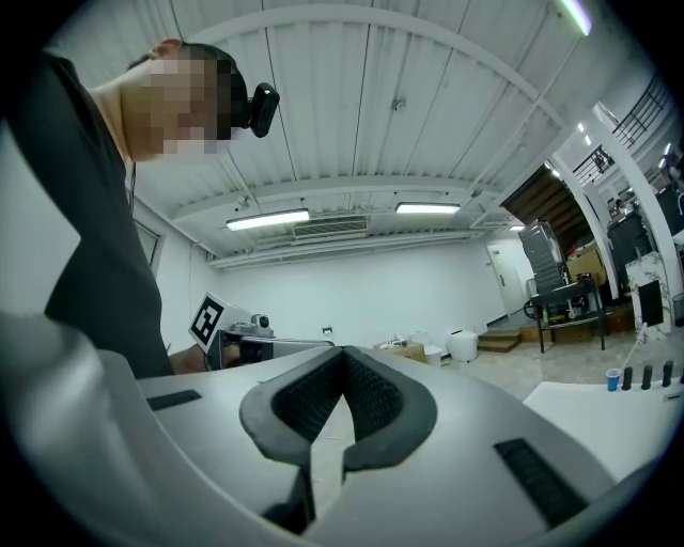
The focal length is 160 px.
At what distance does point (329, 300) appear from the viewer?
305.5 centimetres

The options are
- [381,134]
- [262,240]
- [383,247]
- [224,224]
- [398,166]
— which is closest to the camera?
[381,134]

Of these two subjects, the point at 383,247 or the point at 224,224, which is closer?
the point at 224,224

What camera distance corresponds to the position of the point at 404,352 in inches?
80.30

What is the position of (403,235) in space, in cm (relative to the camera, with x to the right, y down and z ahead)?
(122.9, -67.8, 309.2)

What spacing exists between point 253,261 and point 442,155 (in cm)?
358.0

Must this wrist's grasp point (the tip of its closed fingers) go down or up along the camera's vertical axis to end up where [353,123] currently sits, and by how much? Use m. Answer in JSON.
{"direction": "up", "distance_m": 1.502}

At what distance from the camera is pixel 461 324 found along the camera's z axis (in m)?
2.965

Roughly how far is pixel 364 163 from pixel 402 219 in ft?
5.415

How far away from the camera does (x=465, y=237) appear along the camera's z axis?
351.8cm

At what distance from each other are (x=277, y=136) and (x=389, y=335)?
134.98 inches

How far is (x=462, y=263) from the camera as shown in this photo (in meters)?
3.426

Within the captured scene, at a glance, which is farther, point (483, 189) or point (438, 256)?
point (438, 256)

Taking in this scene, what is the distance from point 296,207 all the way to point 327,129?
126.2 cm

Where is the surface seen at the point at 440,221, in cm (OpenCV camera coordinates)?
(223.3, -107.9, 325.2)

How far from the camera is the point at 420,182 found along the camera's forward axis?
1.961 m

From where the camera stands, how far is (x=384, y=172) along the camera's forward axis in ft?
6.334

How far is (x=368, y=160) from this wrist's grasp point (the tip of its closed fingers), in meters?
2.159

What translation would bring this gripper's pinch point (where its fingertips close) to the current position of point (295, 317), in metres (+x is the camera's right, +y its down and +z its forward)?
(-0.878, 0.869, 2.815)

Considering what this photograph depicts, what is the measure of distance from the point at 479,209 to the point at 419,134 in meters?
2.455

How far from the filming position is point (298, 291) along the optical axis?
3090mm

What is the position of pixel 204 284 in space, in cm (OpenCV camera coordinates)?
(-265.3, 29.9, 255.6)

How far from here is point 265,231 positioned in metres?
2.779

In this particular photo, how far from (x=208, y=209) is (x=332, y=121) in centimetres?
182.1

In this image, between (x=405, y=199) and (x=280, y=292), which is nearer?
(x=405, y=199)

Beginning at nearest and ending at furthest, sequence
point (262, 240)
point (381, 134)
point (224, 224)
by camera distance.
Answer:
1. point (381, 134)
2. point (224, 224)
3. point (262, 240)

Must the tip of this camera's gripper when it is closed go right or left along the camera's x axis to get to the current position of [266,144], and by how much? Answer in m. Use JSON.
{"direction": "left", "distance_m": 0.777}
